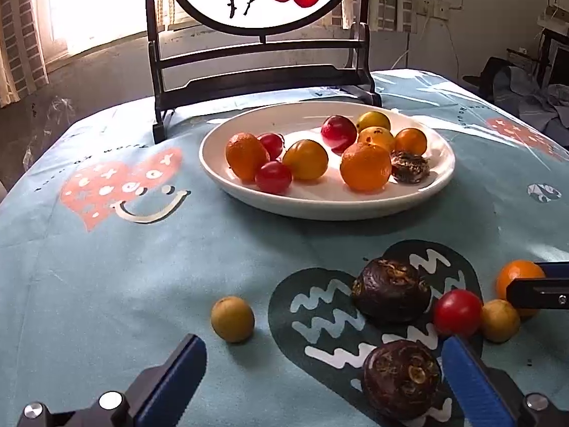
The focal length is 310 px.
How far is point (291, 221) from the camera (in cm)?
24.5
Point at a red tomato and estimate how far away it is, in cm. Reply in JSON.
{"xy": [456, 313], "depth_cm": 16.3}
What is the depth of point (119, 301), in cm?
17.9
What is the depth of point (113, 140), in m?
0.380
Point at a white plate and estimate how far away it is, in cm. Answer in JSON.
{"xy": [349, 206], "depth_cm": 20.6}
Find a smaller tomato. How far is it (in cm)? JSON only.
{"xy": [273, 178], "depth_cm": 25.1}
